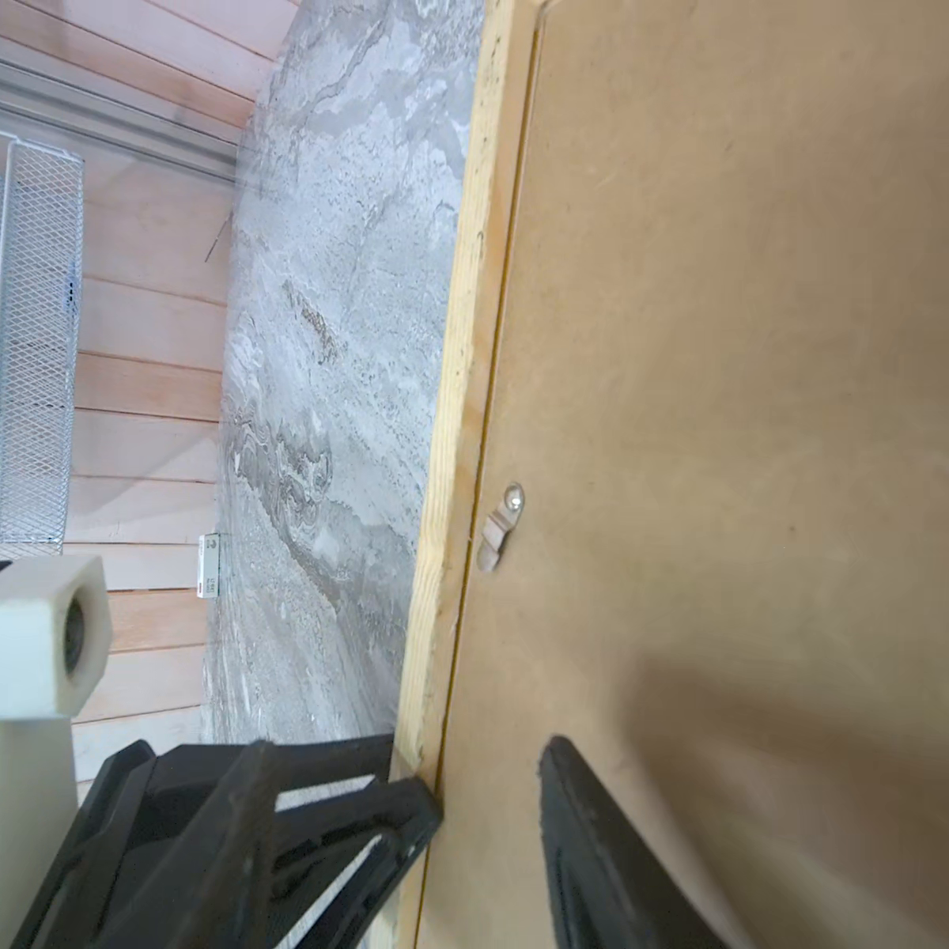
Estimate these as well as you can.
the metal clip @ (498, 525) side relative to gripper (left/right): right
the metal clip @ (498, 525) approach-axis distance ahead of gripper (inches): 2.1
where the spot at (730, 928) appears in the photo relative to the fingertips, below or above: below
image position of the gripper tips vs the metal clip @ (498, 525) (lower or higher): lower
